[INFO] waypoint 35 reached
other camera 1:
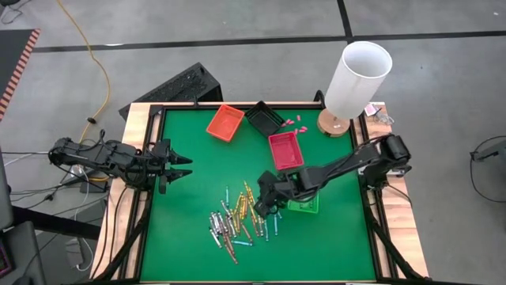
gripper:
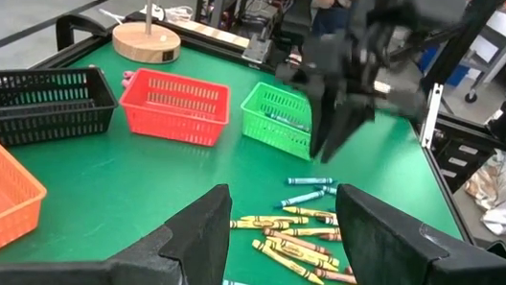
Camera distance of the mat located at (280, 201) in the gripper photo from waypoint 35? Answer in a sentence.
The distance between the lens and the mat located at (280, 201) in the gripper photo from waypoint 35 is 437mm.
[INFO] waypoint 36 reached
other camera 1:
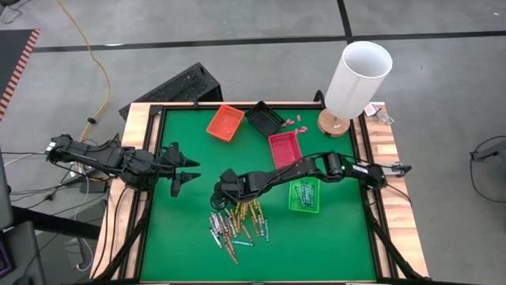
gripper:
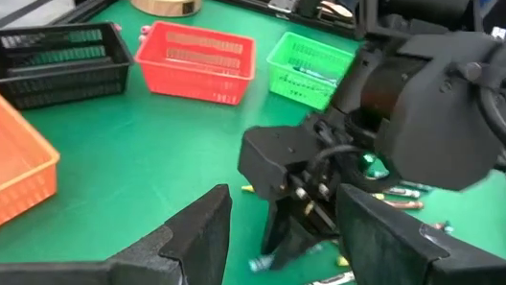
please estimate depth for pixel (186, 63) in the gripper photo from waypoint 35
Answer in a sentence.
Relative to the camera, pixel (186, 63) in the gripper photo from waypoint 35 sits at a depth of 672mm.
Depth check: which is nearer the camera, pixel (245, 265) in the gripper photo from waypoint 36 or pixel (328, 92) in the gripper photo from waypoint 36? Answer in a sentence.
Of pixel (245, 265) in the gripper photo from waypoint 36 and pixel (328, 92) in the gripper photo from waypoint 36, the one in front from the camera's view is pixel (245, 265) in the gripper photo from waypoint 36.
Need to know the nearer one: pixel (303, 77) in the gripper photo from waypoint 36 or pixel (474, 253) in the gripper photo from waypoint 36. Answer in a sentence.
Of pixel (303, 77) in the gripper photo from waypoint 36 and pixel (474, 253) in the gripper photo from waypoint 36, the lower depth value goes to pixel (474, 253) in the gripper photo from waypoint 36.
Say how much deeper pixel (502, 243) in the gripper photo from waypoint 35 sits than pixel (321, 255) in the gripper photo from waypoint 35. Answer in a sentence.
The depth offset of pixel (502, 243) in the gripper photo from waypoint 35 relative to pixel (321, 255) in the gripper photo from waypoint 35 is 61mm.
